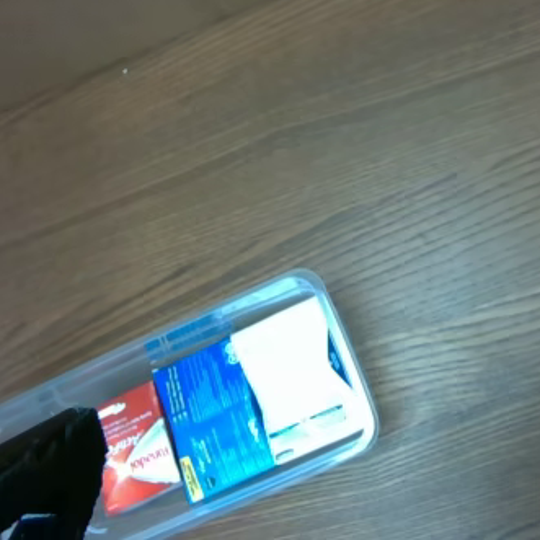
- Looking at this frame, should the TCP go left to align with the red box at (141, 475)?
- Yes.
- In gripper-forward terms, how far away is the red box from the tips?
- 24.3 cm.
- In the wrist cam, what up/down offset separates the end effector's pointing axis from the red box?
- Down by 28.2 cm.
